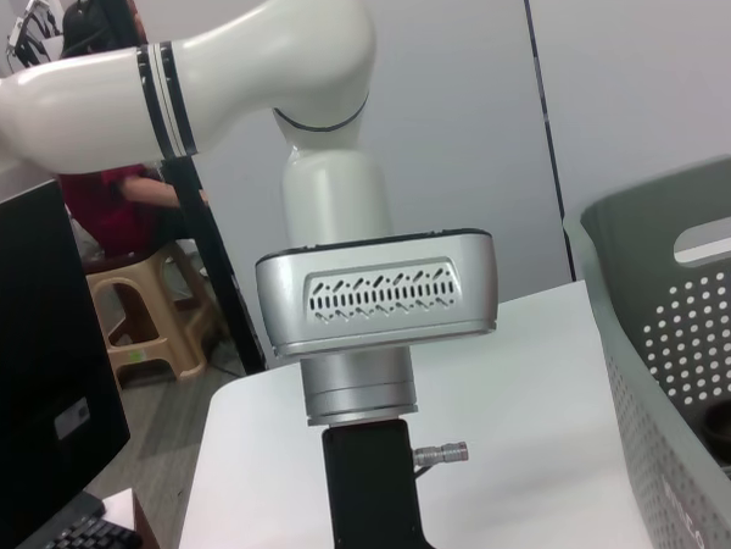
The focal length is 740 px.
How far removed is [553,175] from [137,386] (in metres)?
1.96

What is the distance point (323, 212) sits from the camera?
0.40m

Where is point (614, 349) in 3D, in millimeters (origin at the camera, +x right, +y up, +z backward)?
(121, -36, -359)

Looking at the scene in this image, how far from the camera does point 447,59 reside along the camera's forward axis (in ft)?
2.56

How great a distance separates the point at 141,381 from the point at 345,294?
7.562 feet

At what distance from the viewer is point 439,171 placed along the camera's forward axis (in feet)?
2.71

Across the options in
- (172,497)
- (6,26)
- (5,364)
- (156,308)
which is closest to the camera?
(5,364)

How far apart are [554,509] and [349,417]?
0.639 feet

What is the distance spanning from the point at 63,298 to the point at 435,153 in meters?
0.44

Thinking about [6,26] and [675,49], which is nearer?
[675,49]

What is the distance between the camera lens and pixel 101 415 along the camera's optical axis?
89.3 cm

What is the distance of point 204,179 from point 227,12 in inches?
6.74

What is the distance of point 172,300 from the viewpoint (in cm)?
242.6

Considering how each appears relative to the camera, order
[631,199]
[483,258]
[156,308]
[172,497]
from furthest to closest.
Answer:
[156,308], [172,497], [631,199], [483,258]

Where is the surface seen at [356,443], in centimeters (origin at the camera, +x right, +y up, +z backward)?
(-0.5, -8.5, -37.3)

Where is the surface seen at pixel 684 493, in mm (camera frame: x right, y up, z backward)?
(135, -93, -314)

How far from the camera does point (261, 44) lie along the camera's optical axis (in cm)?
38.0

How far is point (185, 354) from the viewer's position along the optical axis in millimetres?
2419

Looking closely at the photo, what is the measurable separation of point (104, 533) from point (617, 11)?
0.82m

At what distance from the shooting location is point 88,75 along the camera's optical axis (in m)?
0.39

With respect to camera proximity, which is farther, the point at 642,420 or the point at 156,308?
the point at 156,308

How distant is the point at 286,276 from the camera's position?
34.1cm

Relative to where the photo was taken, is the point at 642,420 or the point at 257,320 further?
the point at 257,320
